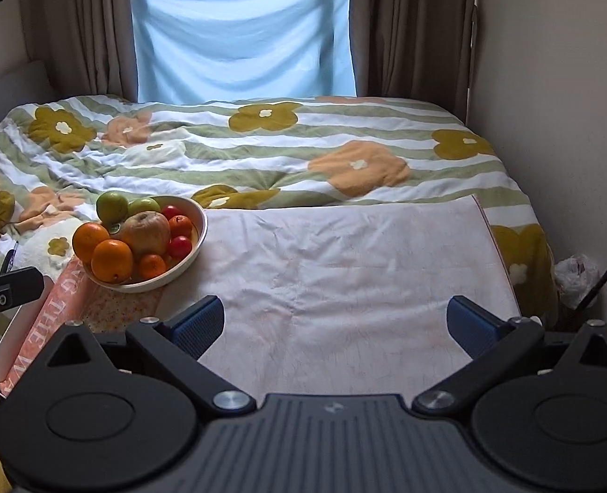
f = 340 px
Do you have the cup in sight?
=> No.
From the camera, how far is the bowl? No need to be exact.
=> 50 centimetres.
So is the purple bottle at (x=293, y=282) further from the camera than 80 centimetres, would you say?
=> I can't spot any purple bottle.
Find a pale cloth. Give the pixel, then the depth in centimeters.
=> (x=351, y=266), 46 centimetres
